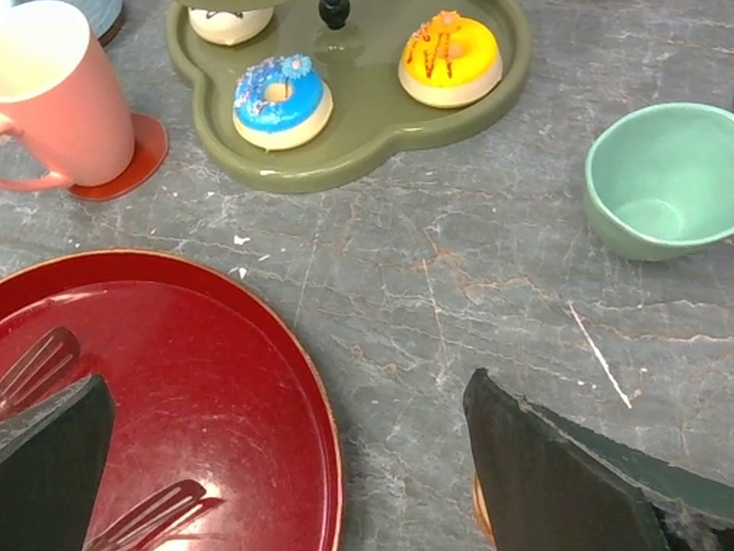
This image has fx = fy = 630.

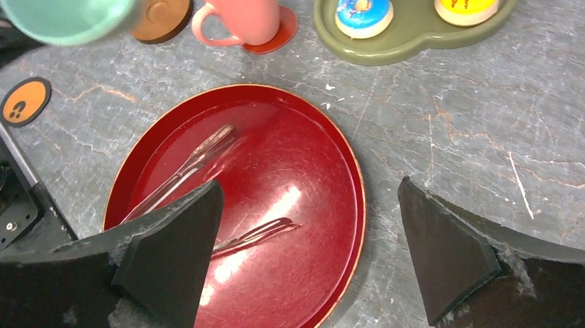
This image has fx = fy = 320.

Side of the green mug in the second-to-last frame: right.
